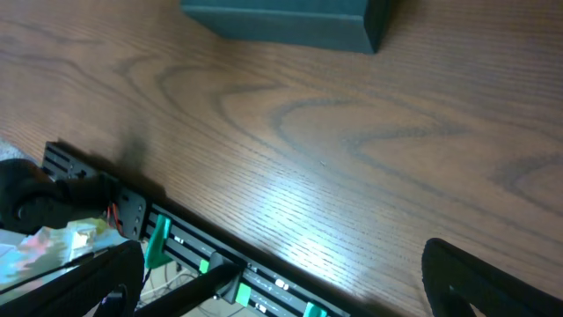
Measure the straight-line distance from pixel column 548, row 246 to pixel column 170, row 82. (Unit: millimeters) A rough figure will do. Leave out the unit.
467
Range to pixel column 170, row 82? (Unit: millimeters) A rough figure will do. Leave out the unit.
424
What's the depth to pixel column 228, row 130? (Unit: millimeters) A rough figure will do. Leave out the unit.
377
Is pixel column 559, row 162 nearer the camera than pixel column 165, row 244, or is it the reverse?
pixel column 559, row 162
